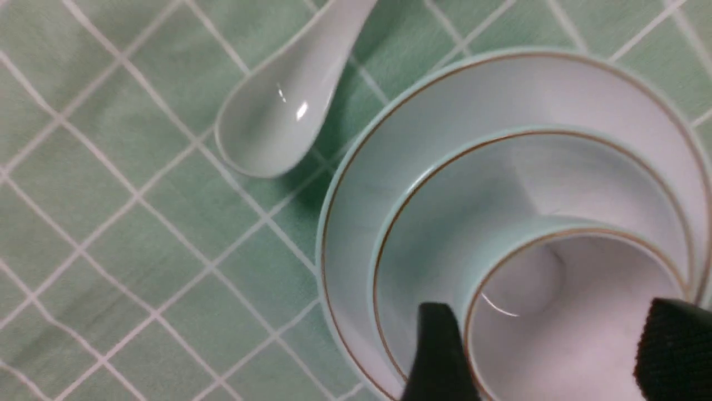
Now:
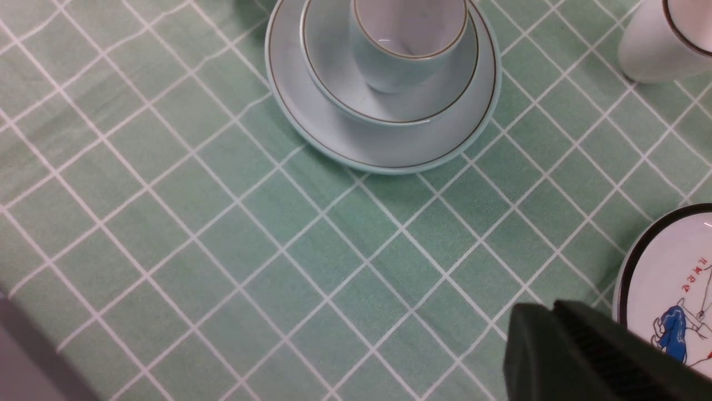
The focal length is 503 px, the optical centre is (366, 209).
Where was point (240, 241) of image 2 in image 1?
out of view
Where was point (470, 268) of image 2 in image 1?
out of view
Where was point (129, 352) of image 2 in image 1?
out of view
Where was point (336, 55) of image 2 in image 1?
[427, 268]
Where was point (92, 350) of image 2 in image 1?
out of view
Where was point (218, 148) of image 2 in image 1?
[253, 375]
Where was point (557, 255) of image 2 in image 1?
out of view
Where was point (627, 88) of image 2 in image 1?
out of view
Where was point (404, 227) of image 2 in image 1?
out of view
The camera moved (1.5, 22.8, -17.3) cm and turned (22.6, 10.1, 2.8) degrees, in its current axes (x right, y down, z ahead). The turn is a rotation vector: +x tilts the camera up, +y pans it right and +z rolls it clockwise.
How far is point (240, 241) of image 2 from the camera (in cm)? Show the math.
In image 1: out of view, so can't triangulate
Estimated depth ≈ 36.0 cm
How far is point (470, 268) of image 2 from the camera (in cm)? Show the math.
In image 1: out of view, so can't triangulate
Estimated depth ≈ 38.5 cm
